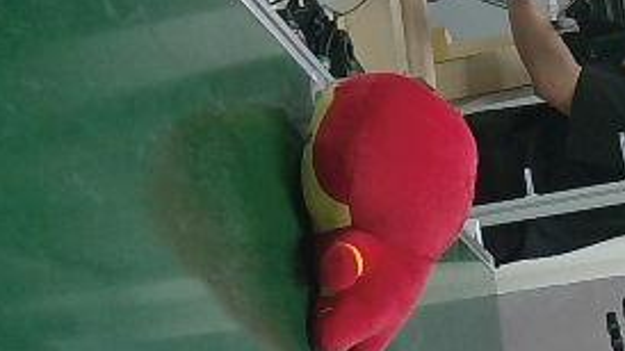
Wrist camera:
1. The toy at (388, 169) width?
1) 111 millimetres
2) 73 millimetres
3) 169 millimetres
1)
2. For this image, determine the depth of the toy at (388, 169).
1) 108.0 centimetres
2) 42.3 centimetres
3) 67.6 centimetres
3)
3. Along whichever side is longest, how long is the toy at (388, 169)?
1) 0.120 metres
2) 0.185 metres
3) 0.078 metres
2)
